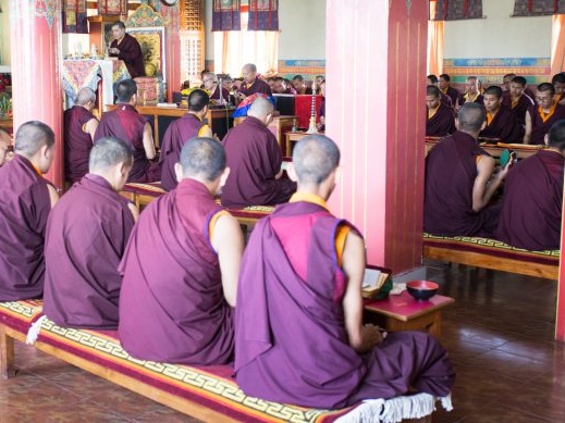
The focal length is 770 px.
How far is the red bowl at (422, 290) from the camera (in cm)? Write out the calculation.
Edge pixels: (406, 287), (438, 288)
True size ≈ 13.7 cm
Size in pixels = √((438 - 406)² + (288 - 287)²) = 32 px
Depth = focal length · true size / size in pixels = 770 · 13.7 / 32 = 329.7 cm
